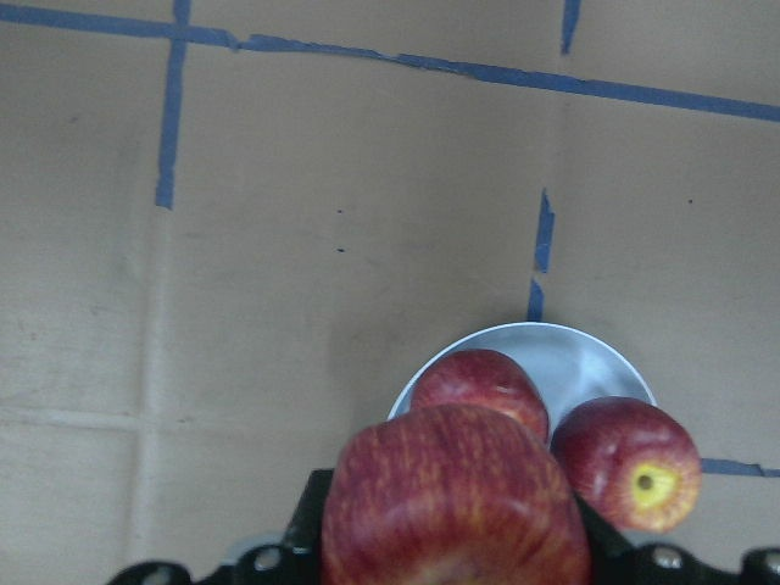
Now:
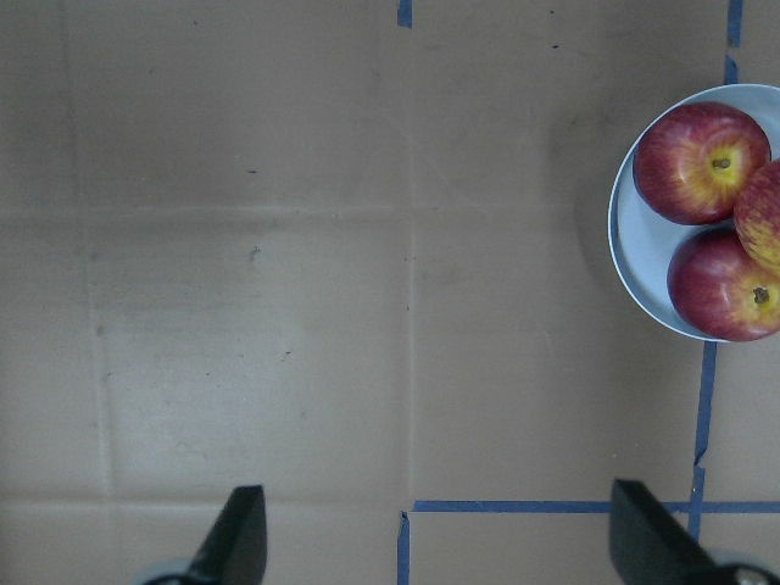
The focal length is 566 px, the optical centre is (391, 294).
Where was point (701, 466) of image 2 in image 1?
out of view
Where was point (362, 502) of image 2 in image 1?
out of view
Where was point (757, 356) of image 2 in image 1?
out of view
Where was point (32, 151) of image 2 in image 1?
out of view
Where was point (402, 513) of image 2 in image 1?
out of view
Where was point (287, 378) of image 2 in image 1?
out of view
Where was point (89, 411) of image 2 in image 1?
out of view
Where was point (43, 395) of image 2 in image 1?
out of view
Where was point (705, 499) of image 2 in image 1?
out of view
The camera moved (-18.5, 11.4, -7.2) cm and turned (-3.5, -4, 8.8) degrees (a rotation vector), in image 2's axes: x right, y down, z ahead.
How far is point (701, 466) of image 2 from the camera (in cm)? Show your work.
Same point in image 1: out of view, so can't triangulate
Depth by eye ≈ 44.6 cm
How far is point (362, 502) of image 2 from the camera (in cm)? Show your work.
Same point in image 1: out of view, so can't triangulate
Depth by eye ≈ 45.8 cm
